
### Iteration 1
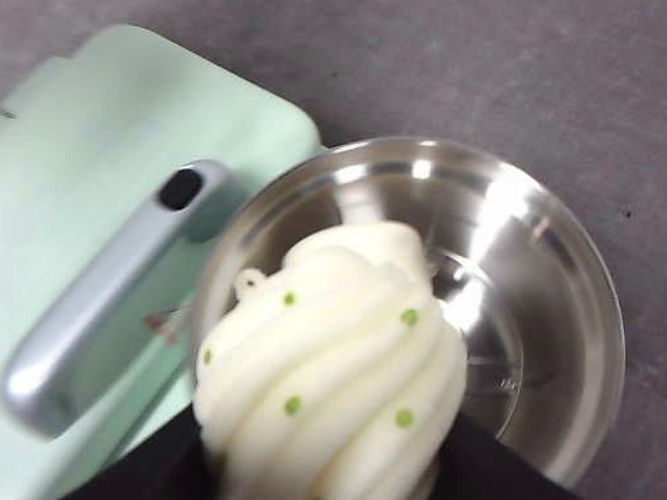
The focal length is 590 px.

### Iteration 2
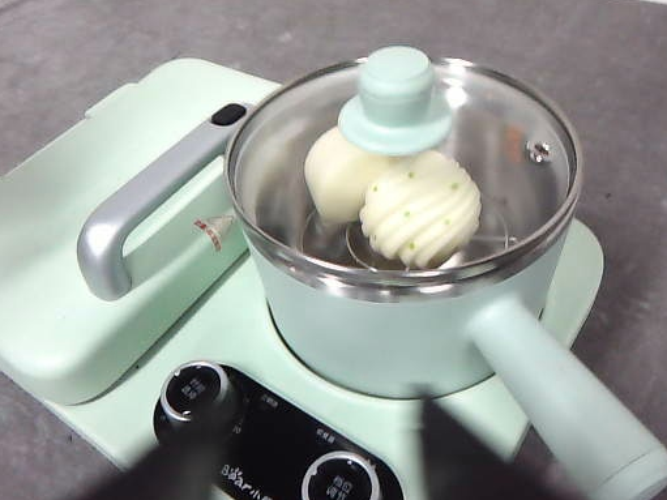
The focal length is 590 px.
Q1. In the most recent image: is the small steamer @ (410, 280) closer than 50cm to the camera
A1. Yes.

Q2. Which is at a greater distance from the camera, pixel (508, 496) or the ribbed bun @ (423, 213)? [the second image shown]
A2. The ribbed bun @ (423, 213).

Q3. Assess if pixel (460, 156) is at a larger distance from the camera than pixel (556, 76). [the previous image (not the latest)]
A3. No.

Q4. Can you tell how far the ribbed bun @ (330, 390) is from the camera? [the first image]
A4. 9cm.

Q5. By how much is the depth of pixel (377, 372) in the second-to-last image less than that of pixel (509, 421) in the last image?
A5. 18cm.

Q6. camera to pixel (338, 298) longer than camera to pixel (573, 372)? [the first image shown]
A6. No.

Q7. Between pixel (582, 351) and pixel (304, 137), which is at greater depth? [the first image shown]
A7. Pixel (304, 137).

